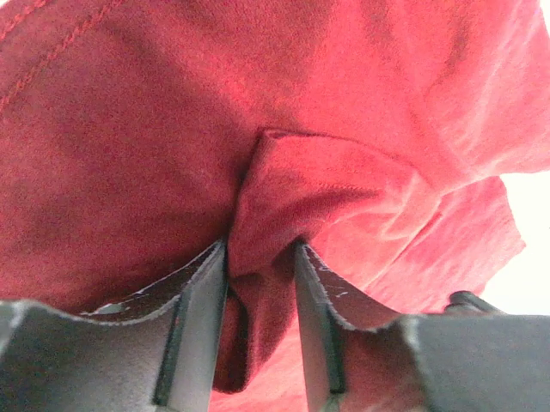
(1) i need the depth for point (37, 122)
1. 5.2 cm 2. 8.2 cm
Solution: 2. 8.2 cm
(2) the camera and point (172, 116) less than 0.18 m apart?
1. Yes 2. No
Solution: 1. Yes
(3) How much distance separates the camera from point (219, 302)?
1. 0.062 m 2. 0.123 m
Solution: 2. 0.123 m
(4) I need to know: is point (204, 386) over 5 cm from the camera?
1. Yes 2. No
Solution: 1. Yes
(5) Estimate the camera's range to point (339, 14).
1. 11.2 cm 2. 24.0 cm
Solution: 1. 11.2 cm
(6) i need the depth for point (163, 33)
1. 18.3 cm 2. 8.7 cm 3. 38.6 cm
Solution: 2. 8.7 cm
